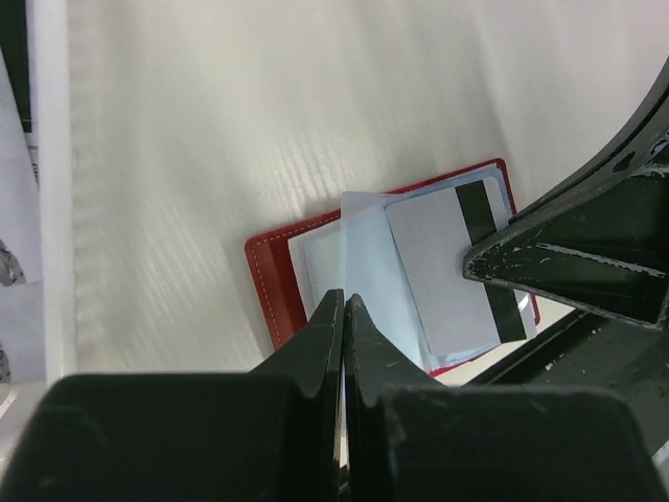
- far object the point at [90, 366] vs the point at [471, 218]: the point at [471, 218]
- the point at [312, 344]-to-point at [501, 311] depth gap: 10.4 centimeters
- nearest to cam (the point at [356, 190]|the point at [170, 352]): the point at [170, 352]
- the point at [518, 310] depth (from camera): 19.9 centimeters
